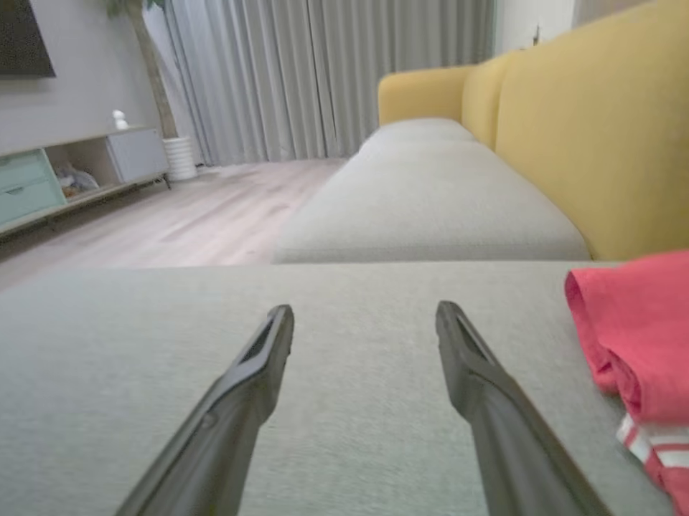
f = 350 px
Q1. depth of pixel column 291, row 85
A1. About 3.57 meters.

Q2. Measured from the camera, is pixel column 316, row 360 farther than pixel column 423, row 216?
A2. No.

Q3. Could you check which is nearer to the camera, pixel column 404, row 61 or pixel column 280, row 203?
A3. Pixel column 280, row 203.

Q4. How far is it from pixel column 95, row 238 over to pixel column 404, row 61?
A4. About 2.86 meters.

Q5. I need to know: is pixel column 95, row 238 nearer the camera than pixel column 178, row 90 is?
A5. Yes.

